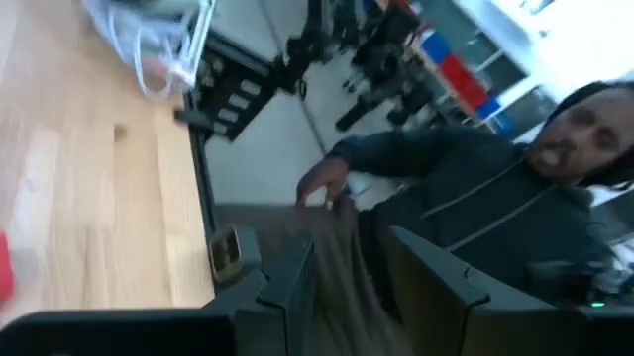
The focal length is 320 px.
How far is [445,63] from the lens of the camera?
277.3 centimetres

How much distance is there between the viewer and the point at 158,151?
0.397 meters

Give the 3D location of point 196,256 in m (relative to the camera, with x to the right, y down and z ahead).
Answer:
(-0.134, 0.082, 0.349)

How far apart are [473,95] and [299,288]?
9.884 feet

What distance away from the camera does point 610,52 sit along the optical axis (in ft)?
8.074

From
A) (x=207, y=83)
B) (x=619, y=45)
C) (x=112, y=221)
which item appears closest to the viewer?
(x=112, y=221)

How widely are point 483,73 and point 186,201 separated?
309.7 centimetres

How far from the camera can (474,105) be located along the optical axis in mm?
2687

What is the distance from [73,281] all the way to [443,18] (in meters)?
3.373

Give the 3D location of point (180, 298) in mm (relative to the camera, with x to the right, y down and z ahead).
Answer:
(-136, 114, 311)

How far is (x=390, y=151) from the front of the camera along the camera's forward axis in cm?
73.8

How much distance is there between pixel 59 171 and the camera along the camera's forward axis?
0.299m

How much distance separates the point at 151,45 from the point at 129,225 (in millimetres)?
255

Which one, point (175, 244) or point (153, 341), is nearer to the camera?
point (153, 341)

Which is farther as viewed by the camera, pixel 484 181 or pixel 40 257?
pixel 484 181

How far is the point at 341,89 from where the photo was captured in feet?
10.186

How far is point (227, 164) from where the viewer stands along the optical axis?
4.591 feet
